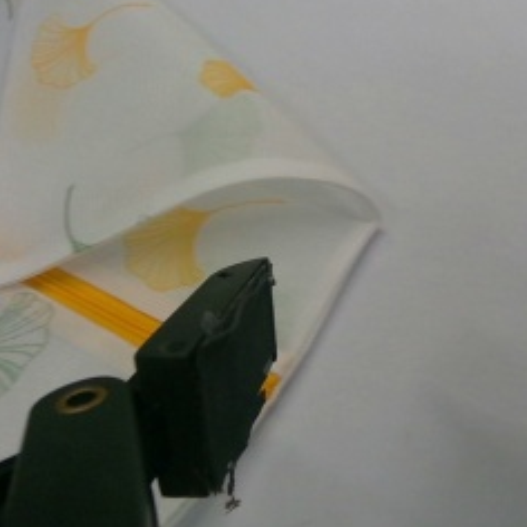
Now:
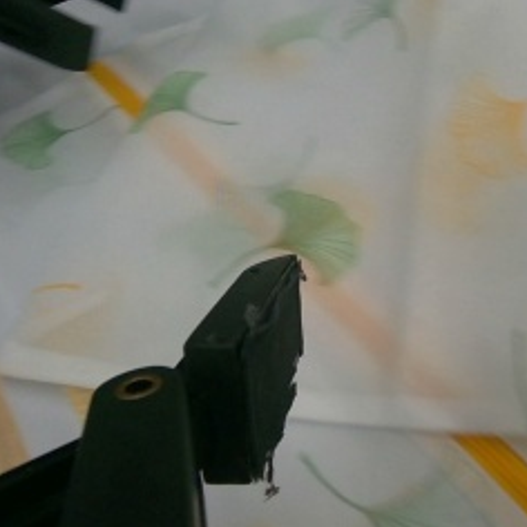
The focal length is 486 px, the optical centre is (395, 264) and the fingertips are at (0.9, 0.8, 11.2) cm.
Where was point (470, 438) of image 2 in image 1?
[36, 278]
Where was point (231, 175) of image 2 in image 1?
out of view
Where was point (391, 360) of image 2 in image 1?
out of view
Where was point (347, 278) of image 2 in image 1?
out of view
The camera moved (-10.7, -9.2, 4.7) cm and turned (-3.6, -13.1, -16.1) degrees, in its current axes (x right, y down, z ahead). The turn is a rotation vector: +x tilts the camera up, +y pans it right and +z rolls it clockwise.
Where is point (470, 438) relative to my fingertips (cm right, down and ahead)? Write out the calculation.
Same point in image 1: (36, 278)
Lens distortion: small
Corrected for the turn = (36, 278) rotated by (3.6, 13.1, 16.1) degrees = (195, 174)
Parallax in x = 195 − 470 = -275 px
Pixels from centre = 195 − 395 = -200 px
Depth = (focal length × move right − pixels from centre × move ahead) ÷ parallax = (486 × (-10.7) − (-200) × 4.7) ÷ (-275) = (-5200.2 − (-940)) ÷ (-275) = -4260.2 ÷ (-275) = 15.5 cm
Right of the camera = (x − centre x) × depth ÷ focal length = (470 − 395) × 15.5 ÷ 486 = 2.4 cm
Down from the camera = (y − centre y) × depth ÷ focal length = (438 − 264) × 15.5 ÷ 486 = 5.5 cm
From the fingertips = (right, down, depth) − fingertips = (2.4, 5.5, 15.5) − (0.9, 0.8, 11.2) = (1.5, 4.7, 4.3) cm
Between the fingers? no
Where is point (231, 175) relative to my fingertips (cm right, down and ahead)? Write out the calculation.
Same point in image 1: out of view, so can't triangulate
Depth ≈ 23.2 cm
Right of the camera = (x − centre x) × depth ÷ focal length = (231 − 395) × 23.2 ÷ 486 = -7.8 cm
Down from the camera = (y − centre y) × depth ÷ focal length = (175 − 264) × 23.2 ÷ 486 = -4.2 cm
From the fingertips = (right, down, depth) − fingertips = (-7.8, -4.2, 23.2) − (0.9, 0.8, 11.2) = (-8.7, -5.0, 12.0) cm
Between the fingers? no
